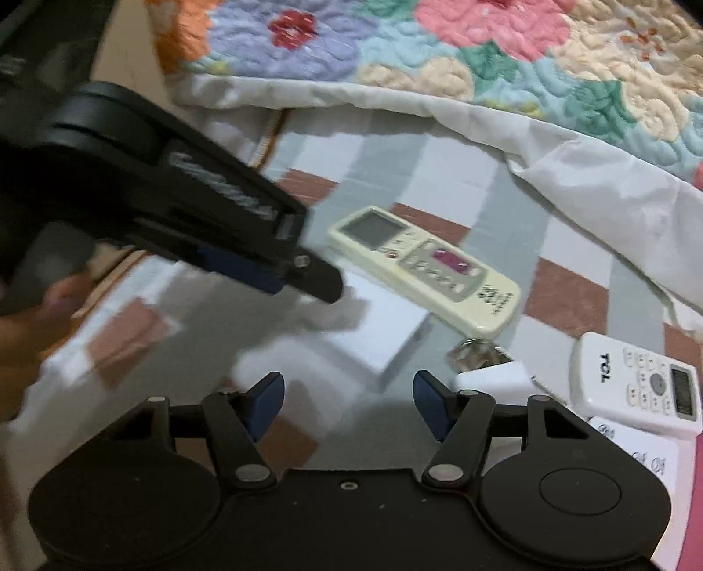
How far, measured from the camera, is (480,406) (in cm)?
8.6

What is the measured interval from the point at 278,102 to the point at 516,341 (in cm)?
31.0

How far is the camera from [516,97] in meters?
0.205

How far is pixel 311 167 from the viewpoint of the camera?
32.9 centimetres

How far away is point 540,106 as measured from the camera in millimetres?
197

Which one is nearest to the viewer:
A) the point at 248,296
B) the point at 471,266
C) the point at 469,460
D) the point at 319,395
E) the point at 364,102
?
the point at 469,460

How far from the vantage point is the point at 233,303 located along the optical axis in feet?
0.735

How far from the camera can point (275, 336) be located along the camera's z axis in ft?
0.667

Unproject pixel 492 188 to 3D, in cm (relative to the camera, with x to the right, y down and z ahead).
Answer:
(13.0, -10.6, 26.0)

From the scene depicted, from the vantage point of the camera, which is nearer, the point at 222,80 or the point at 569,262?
the point at 569,262

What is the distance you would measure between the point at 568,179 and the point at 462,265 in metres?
0.129

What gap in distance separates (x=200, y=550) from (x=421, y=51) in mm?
334

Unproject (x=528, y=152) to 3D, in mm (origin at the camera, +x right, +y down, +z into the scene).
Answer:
(154, -131, 224)

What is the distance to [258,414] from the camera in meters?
0.100

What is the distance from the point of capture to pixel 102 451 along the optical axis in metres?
0.054

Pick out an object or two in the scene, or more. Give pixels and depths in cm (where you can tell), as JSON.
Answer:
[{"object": "small white adapter", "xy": [492, 380], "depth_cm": 14.6}, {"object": "white TCL remote", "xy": [637, 382]}, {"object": "flat white box", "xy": [378, 334]}]

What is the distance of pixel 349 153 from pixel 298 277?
0.230m

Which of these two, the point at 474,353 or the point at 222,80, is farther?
the point at 222,80
